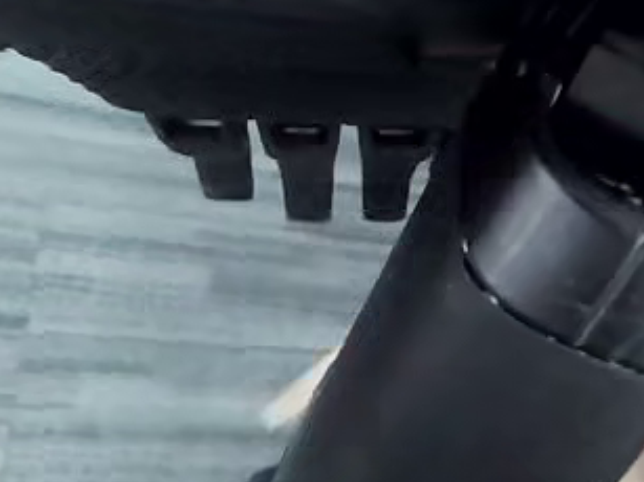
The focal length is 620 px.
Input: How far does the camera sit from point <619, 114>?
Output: 0.051 m
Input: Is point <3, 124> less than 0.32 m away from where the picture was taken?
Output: Nope
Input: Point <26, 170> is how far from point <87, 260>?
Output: 0.114 m
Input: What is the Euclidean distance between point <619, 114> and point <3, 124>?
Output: 0.767 m
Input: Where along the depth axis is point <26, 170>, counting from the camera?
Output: 0.710 m
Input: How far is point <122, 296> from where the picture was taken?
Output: 0.678 m
